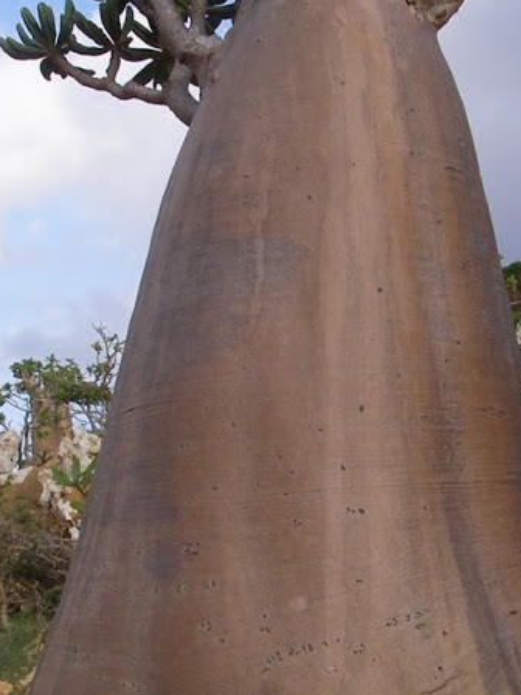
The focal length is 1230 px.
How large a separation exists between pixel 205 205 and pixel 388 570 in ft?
2.58

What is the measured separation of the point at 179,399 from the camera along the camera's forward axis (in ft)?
7.20

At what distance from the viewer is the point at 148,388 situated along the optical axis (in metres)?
2.27

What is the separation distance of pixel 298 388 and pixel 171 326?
0.31 metres

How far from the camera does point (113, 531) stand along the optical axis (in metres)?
2.20

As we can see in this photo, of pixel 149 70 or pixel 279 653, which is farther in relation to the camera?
pixel 149 70

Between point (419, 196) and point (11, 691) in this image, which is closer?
point (419, 196)

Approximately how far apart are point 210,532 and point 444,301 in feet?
2.05

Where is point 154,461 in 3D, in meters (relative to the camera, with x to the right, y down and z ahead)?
(-0.19, 0.20, 2.18)

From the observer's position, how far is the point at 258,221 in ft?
7.49

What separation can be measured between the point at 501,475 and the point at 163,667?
71 cm

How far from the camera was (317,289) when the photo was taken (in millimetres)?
2207

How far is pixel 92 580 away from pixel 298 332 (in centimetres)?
57

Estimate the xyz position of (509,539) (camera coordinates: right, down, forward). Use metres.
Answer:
(0.45, 0.35, 2.21)

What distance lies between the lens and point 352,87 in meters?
2.41

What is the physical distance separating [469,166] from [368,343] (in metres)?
0.54

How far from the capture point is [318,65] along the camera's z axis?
8.00ft

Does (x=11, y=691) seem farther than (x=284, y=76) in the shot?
Yes

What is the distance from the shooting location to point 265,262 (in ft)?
7.36

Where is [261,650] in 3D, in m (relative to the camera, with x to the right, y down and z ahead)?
(0.00, 0.49, 1.98)

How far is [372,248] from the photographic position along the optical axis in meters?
2.26

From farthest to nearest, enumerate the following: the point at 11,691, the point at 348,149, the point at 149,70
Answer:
the point at 11,691
the point at 149,70
the point at 348,149

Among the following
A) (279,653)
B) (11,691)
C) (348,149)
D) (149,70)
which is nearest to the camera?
(279,653)
